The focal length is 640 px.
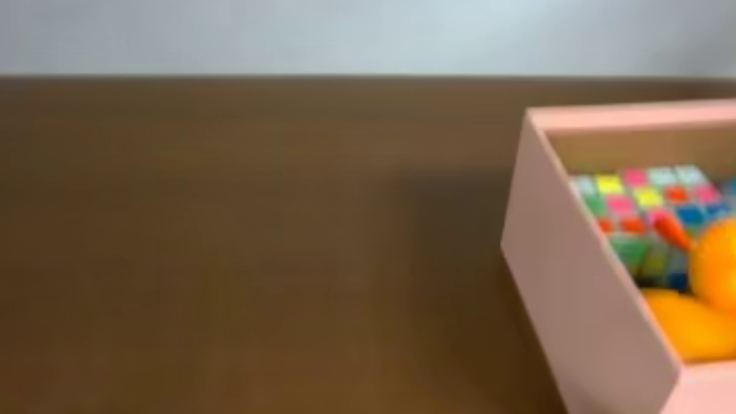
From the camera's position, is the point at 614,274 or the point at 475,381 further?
the point at 475,381

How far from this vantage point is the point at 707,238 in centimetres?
32.1

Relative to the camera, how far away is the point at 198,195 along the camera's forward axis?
478 mm

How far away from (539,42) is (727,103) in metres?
0.246

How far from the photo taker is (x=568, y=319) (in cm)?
32.4

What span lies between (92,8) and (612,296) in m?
0.509

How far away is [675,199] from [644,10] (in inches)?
11.09

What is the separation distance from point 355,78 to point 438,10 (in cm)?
10.0

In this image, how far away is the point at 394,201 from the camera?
472 millimetres

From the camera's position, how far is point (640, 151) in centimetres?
39.3

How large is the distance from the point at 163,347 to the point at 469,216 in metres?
0.221

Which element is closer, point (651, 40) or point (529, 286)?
point (529, 286)

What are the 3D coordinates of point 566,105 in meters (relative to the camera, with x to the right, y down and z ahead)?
(0.183, -0.092, 0.583)

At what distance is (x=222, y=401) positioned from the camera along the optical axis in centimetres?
33.8

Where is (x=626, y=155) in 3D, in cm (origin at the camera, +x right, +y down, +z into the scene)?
(16.2, -3.2, 39.4)

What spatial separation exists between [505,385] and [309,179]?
0.225 metres

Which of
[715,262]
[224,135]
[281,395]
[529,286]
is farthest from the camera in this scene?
[224,135]

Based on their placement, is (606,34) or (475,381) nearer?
(475,381)

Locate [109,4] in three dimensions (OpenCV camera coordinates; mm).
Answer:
(-223, -175, 581)

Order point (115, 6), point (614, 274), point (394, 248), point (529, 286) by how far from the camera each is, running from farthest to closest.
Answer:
point (115, 6), point (394, 248), point (529, 286), point (614, 274)

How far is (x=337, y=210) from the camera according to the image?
46.3 cm

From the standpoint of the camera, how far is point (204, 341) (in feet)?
1.214

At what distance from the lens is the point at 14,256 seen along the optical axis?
1.399ft
